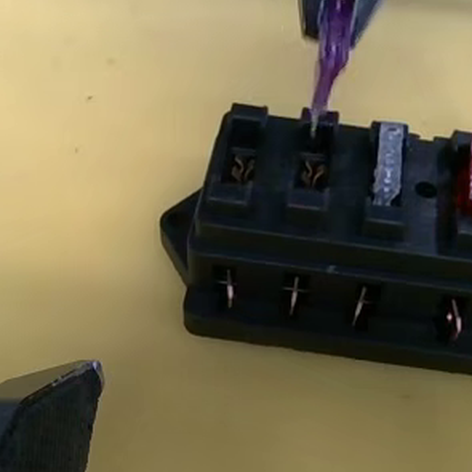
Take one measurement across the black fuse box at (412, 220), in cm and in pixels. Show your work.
Physical size ≈ 4.9 cm
Edges: (393, 361), (424, 139)
Size in pixels = √((424 − 393)² + (361 − 139)²) = 224 px
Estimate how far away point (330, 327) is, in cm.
13.3
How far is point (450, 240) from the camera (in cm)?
12.1
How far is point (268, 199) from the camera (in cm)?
12.6
